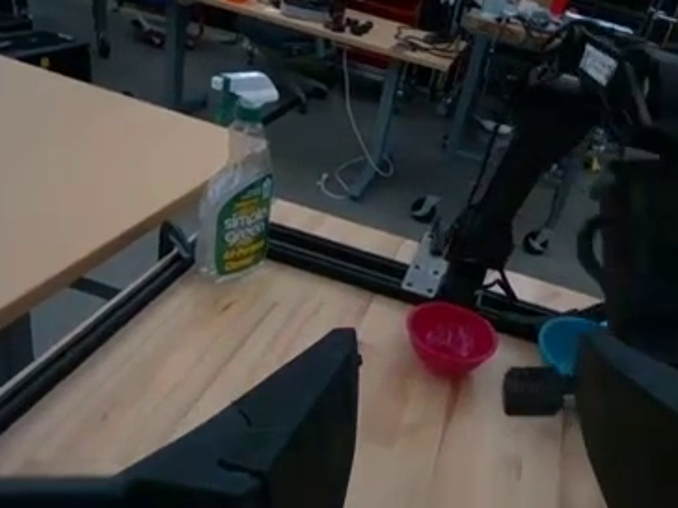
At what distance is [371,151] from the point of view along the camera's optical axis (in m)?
3.433

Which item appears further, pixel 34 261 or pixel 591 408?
pixel 34 261

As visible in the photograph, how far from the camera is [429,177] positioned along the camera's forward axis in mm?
3547

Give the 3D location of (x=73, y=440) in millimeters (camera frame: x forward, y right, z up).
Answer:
(591, -241, -172)

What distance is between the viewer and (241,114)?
0.747 meters

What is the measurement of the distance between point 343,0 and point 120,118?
212.1 cm

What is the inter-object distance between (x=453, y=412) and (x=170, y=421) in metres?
0.309

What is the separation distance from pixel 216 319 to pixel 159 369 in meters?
0.111

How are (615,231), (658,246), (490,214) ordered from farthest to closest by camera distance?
(490,214), (615,231), (658,246)

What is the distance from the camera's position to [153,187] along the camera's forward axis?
0.958 metres

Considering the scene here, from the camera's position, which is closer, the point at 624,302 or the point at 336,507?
the point at 336,507

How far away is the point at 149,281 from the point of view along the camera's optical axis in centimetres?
80.5

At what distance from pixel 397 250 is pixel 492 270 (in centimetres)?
16.2

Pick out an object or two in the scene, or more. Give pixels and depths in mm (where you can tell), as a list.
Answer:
- spray bottle [237,196]: 794 mm
- pink bowl [451,339]: 770 mm
- blue bowl [565,345]

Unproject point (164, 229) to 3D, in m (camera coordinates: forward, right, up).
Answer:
(0.887, -0.240, 0.034)

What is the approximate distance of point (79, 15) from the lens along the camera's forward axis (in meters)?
4.134

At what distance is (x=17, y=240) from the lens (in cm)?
77.9

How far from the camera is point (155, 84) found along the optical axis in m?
3.800
